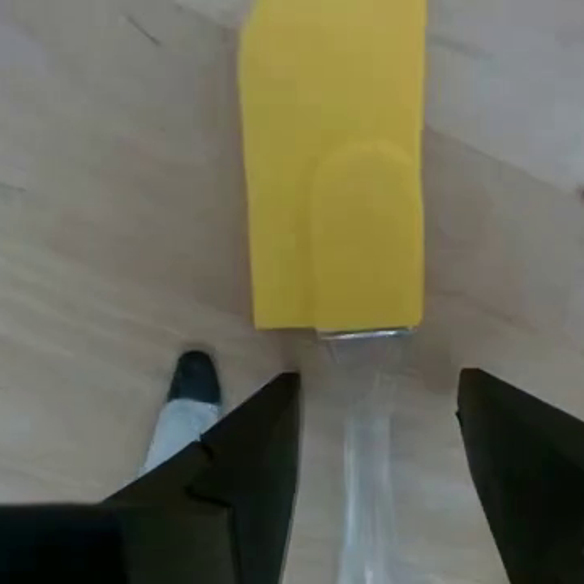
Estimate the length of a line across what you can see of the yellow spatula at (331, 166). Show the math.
Actual size: about 3.0 cm
Opposite edges: (244, 166), (420, 166)
Size in the image = 420 - 244 = 176 px
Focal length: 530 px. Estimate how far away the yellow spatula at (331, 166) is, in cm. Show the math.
Depth = focal length * actual size / size in the image = 530 * 3.0 / 176 = 9.0 cm
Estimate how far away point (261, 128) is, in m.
0.085
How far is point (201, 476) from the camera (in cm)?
6.4
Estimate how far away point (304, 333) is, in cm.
10.5
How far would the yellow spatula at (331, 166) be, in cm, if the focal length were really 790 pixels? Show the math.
Depth = focal length * actual size / size in the image = 790 * 3.0 / 176 = 13.5 cm
